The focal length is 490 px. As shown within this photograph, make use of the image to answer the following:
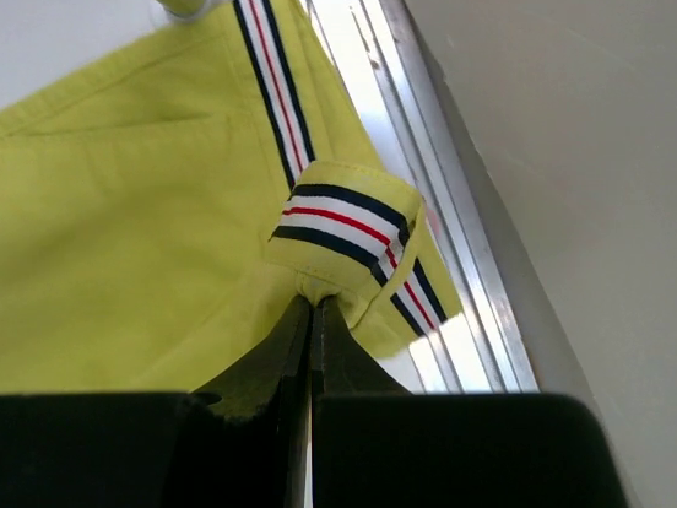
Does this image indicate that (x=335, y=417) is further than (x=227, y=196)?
No

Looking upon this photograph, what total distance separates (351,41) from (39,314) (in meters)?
0.271

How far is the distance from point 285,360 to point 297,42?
0.787 ft

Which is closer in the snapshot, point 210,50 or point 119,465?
point 119,465

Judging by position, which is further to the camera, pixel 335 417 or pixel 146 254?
pixel 146 254

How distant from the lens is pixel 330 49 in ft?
0.970

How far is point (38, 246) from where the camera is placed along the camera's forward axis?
1.023ft

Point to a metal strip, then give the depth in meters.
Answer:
(434,174), 0.302 meters

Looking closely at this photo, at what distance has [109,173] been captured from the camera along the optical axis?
303mm

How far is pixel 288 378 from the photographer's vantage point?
3.30 inches

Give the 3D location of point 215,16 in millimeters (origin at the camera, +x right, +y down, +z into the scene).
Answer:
(-71, -137, 274)

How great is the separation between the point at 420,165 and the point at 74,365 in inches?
10.53

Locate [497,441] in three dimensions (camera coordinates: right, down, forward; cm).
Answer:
(1.0, 1.2, 3.2)

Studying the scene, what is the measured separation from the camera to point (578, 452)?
0.102 ft

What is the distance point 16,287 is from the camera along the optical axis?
316 millimetres

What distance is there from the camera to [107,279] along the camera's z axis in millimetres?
318

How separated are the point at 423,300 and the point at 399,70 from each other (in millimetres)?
144

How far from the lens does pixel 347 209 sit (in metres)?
0.145
